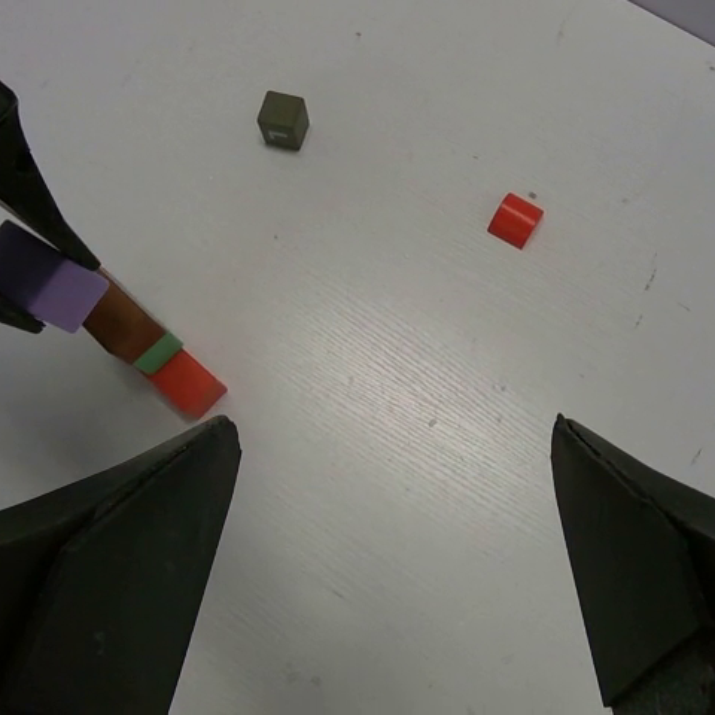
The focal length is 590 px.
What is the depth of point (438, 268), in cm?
44.1
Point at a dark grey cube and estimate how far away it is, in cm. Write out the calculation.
Pixel: (285, 119)
Edges: (277, 146), (289, 96)
Size in pixels = sqrt((289 - 277)**2 + (146 - 96)**2) = 51 px
True size ~ 3.9 cm
Distance = focal length * true size / size in pixels = 590 * 3.9 / 51 = 45.1 cm
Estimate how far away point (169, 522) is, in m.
0.107
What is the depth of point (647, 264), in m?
0.447
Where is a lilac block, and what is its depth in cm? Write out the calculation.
Pixel: (20, 267)
Edges: (20, 306), (54, 250)
Size in pixels = sqrt((54 - 20)**2 + (306 - 250)**2) = 66 px
True size ~ 2.8 cm
Distance = focal length * true size / size in pixels = 590 * 2.8 / 66 = 25.0 cm
